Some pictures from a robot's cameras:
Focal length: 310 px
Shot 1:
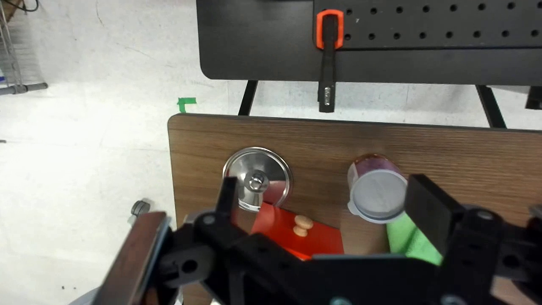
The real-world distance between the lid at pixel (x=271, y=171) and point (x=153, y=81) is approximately 94 cm.
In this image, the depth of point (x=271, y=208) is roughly 42 cm.
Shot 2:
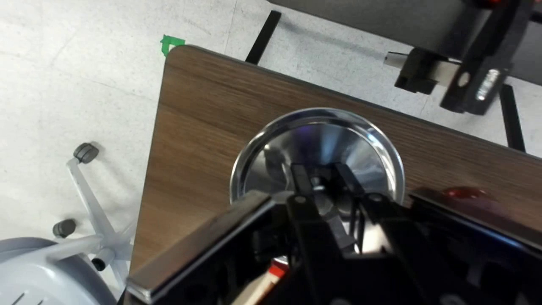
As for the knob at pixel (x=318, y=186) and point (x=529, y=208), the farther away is point (x=529, y=208).
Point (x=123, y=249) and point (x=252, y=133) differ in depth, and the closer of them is point (x=252, y=133).
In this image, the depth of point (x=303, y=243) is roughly 10 cm.
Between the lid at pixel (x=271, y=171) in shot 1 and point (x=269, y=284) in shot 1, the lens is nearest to point (x=269, y=284) in shot 1.
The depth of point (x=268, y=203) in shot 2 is 12 cm.
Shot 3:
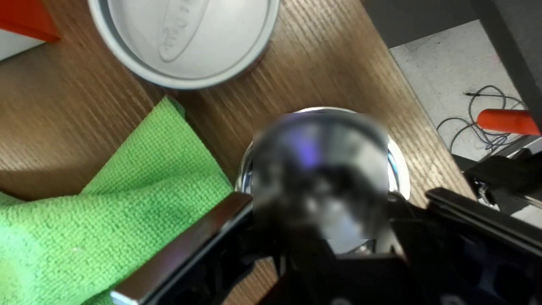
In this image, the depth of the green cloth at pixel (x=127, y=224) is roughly 14 cm.
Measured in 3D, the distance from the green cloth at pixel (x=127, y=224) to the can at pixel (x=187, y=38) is 9 cm.
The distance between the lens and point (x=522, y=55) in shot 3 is 17 cm.
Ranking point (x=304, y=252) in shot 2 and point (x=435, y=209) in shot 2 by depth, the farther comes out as point (x=435, y=209) in shot 2.
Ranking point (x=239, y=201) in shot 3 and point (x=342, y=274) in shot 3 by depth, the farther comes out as point (x=239, y=201) in shot 3.
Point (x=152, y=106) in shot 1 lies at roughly 121 cm from the camera.
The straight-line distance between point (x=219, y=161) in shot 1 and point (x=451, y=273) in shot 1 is 37 cm.
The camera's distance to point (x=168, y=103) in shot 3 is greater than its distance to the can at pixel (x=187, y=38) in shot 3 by 5 cm.
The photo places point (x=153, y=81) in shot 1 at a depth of 118 cm.
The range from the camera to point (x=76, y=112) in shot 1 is 129 cm.
